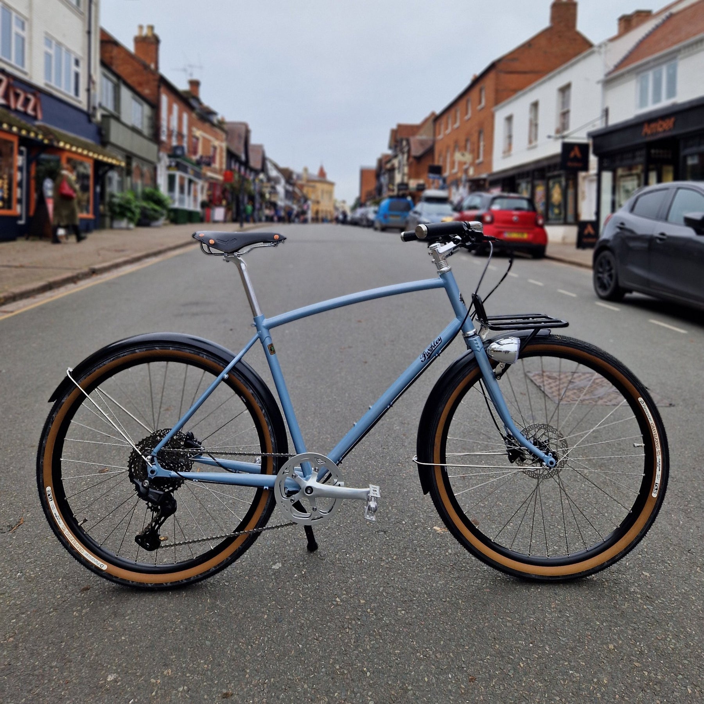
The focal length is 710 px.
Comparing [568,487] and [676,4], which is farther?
[676,4]

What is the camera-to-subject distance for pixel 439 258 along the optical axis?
2.60m

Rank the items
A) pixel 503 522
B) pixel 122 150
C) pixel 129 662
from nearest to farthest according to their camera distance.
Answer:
1. pixel 129 662
2. pixel 503 522
3. pixel 122 150

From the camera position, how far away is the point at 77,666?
2.15 m

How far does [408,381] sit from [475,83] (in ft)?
143

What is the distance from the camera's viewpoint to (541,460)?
2.67 meters

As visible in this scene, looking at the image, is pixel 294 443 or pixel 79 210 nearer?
pixel 294 443

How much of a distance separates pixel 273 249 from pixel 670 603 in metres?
17.3

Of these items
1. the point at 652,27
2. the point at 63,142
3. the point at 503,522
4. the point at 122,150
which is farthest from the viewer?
the point at 122,150

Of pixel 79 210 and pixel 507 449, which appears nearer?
pixel 507 449

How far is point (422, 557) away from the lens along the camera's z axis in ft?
9.32

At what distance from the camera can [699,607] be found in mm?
2494

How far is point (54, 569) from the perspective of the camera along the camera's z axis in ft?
8.98

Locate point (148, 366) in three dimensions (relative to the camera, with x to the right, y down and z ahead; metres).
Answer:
(-0.79, 0.06, 2.76)

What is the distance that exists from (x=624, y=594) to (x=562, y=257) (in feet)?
56.7

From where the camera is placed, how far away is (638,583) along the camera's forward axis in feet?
8.69

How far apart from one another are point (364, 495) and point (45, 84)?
22.7 metres

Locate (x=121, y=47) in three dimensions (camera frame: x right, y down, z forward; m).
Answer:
(-12.00, -15.83, 36.84)

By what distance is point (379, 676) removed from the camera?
211 centimetres

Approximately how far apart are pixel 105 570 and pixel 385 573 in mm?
1038

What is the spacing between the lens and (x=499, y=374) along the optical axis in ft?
8.66

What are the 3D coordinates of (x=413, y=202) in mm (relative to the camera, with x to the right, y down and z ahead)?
(6157, -14896, 70312)

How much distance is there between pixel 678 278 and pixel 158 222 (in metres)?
28.7
